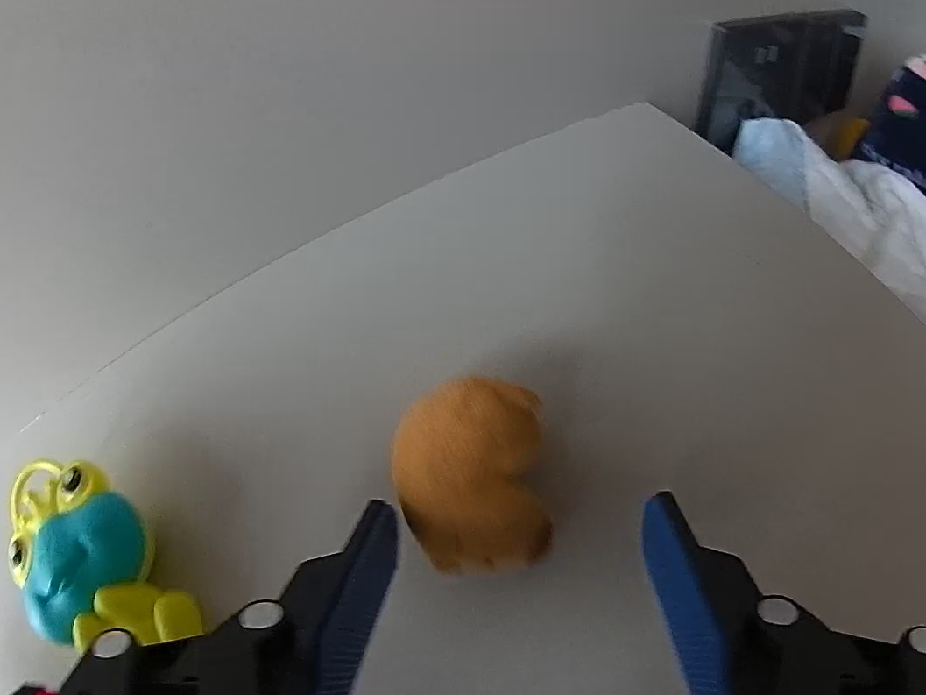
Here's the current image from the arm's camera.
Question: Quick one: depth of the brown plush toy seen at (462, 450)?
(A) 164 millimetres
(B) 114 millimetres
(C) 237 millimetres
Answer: B

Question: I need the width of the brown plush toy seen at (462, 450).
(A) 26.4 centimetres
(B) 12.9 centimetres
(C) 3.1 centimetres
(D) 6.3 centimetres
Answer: C

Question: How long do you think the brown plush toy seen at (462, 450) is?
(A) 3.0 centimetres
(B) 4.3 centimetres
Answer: B

